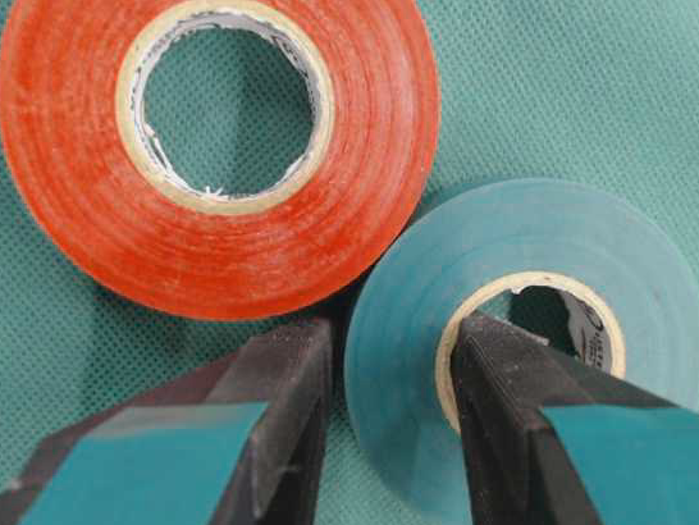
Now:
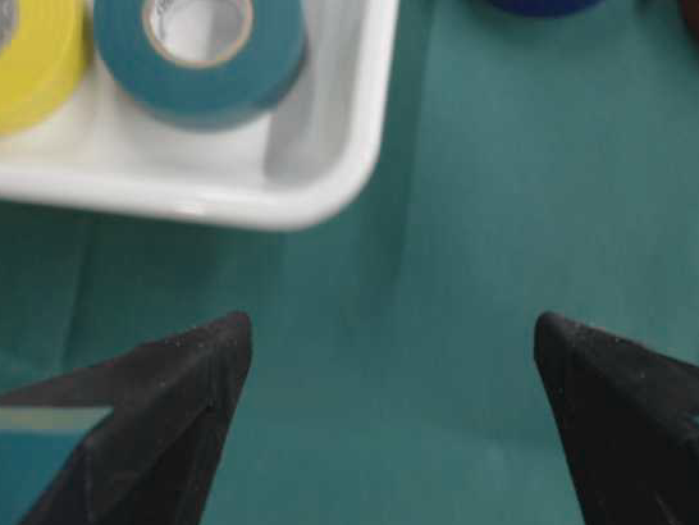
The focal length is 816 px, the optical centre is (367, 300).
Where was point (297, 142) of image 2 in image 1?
out of view
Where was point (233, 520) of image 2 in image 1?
out of view
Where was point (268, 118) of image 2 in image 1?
out of view
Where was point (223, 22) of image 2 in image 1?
out of view
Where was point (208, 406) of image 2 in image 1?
on the gripper
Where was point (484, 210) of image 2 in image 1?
out of view
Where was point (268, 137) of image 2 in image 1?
out of view
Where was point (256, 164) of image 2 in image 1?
out of view
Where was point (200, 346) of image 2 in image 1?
on the gripper
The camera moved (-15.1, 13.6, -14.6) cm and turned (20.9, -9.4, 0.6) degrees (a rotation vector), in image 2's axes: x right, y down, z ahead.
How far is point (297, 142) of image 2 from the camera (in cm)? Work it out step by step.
In image 1: out of view, so can't triangulate
Depth by eye ~ 28.9 cm
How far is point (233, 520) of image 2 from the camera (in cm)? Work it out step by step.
In image 1: out of view, so can't triangulate
Depth by eye ~ 27.6 cm
